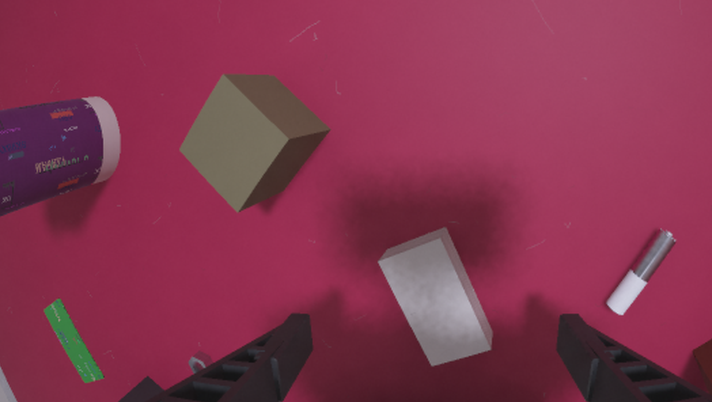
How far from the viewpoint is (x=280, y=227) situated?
8.85 inches

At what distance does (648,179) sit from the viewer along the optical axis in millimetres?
156

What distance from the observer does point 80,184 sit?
0.237 meters

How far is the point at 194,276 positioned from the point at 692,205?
0.280 meters

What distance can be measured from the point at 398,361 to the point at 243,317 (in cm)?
9.9

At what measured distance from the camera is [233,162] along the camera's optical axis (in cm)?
17.6

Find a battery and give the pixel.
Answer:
[642,272]

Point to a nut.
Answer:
(199,360)

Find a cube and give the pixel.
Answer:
(252, 139)

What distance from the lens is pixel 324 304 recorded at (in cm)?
22.8

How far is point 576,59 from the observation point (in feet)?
0.513

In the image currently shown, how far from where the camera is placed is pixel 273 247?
0.230 m

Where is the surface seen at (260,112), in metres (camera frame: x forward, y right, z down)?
(0.166, -0.039, -0.035)

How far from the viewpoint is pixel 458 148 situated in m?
0.184

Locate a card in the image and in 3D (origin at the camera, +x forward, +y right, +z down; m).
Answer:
(72, 342), at (0.346, -0.288, 0.130)

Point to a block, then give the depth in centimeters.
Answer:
[436,298], 18.6 centimeters

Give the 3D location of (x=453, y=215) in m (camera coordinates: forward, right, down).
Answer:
(0.192, 0.044, 0.006)
